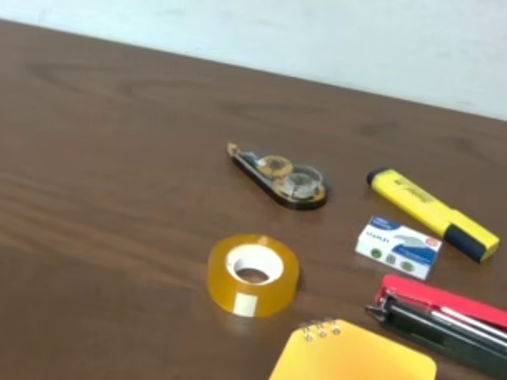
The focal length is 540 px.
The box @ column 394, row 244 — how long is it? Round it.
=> ~2 inches
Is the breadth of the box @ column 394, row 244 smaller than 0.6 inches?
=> no
